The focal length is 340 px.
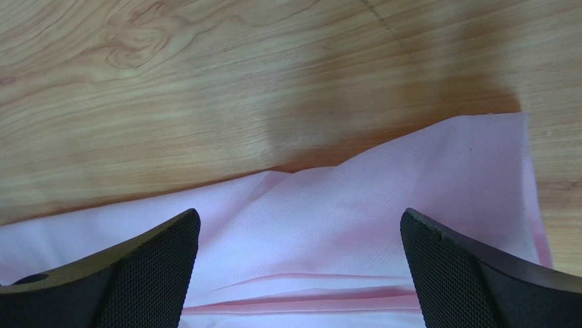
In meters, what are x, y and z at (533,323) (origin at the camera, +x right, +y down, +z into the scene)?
(0.046, 0.030, 0.061)

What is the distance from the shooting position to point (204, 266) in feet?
0.846

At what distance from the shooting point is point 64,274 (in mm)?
79

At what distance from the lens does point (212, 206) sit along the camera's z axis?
0.222 meters

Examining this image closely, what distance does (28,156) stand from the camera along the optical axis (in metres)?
0.257

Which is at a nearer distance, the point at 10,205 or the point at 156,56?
the point at 156,56

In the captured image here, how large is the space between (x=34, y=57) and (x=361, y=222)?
21.6cm

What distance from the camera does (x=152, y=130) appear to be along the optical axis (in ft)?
0.676

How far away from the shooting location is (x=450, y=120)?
14.8 centimetres

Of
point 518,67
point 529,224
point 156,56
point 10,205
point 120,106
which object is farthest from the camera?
point 10,205

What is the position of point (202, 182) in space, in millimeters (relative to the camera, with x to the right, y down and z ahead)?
(-56, 12, 215)

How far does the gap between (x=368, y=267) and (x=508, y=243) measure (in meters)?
0.081

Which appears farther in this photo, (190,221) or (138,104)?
(138,104)

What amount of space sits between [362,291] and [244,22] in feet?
0.581

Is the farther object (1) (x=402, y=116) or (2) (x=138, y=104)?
(2) (x=138, y=104)

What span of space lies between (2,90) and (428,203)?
0.277 meters

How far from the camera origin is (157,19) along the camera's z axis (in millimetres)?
169

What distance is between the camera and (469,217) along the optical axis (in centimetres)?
16.3

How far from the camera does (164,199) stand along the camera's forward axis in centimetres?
23.2

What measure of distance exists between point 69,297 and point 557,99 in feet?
0.568

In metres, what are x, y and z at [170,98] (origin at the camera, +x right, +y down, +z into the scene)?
(-0.067, -0.037, 0.191)

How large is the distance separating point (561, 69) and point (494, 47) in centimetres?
2.7

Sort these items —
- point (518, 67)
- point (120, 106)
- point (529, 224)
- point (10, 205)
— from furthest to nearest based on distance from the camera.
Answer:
point (10, 205)
point (120, 106)
point (529, 224)
point (518, 67)
